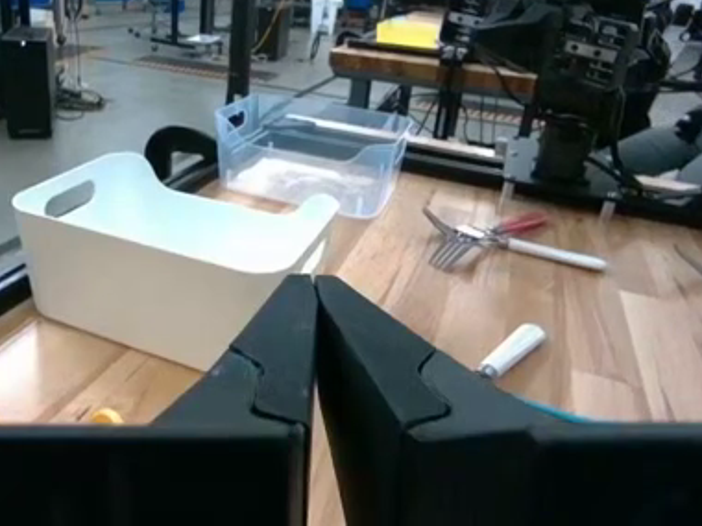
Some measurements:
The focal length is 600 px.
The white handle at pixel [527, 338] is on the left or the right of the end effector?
right
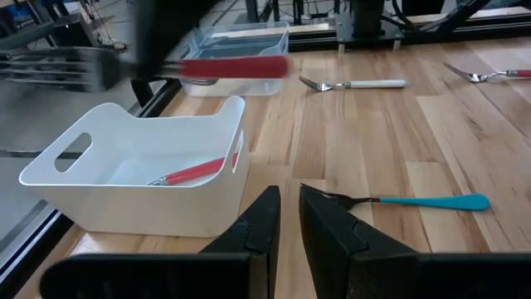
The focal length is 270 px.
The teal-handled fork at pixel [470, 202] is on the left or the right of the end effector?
right
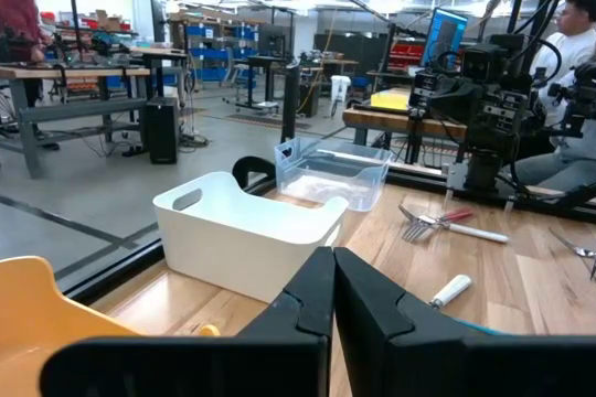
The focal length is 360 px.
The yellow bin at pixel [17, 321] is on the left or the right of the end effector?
left
